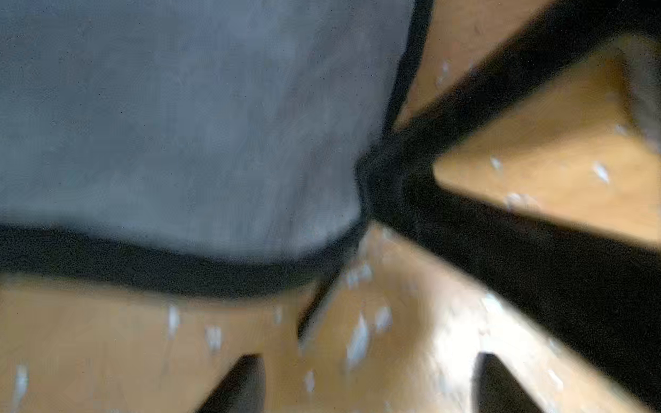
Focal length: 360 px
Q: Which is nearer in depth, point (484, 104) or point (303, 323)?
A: The closer one is point (484, 104).
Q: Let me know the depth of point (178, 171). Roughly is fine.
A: 106 mm.
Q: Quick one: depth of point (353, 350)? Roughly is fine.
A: That's 115 mm.
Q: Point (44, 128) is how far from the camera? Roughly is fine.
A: 103 mm, roughly.
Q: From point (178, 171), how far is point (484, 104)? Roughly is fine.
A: About 85 mm, straight-line.
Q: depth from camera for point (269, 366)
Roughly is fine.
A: It's roughly 115 mm from the lens.
